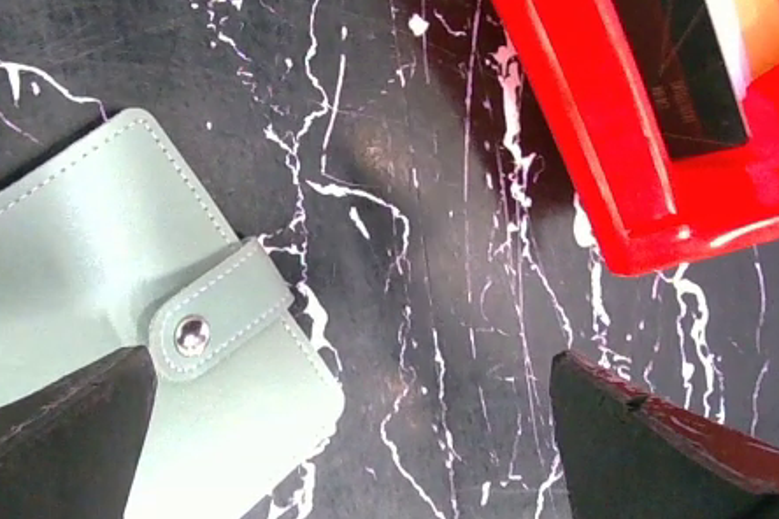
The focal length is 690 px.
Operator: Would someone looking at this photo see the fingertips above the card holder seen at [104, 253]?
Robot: no
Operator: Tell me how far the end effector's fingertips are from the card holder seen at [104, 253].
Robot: ~66 mm
